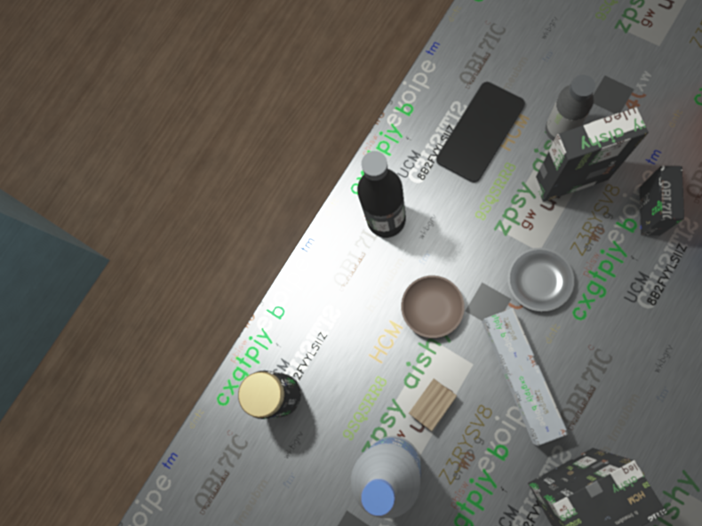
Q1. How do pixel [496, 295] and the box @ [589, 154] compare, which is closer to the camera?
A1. box @ [589, 154]

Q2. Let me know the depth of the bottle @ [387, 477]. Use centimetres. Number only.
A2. 61.9

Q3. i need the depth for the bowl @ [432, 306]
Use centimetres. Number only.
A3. 90.5

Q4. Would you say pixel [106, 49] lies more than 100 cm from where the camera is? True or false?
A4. True

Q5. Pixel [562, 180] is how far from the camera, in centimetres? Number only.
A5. 83.9

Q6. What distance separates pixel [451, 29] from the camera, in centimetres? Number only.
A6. 99.6

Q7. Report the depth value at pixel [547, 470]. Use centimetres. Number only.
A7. 84.5

